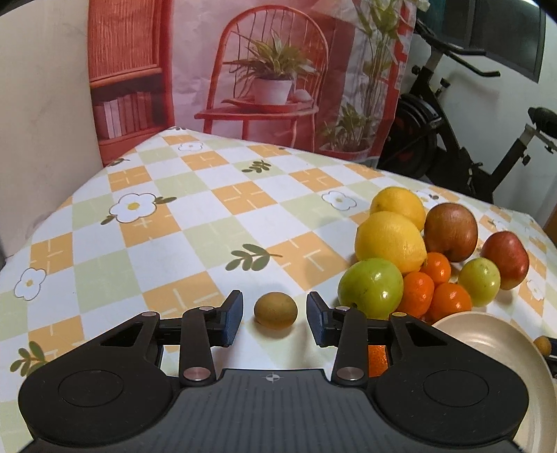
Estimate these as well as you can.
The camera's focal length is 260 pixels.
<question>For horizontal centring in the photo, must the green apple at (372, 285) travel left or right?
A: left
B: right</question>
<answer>A</answer>
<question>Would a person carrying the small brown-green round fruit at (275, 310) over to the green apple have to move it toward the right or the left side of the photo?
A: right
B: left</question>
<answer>A</answer>
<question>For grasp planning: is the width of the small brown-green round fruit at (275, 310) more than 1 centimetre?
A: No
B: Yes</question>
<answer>B</answer>
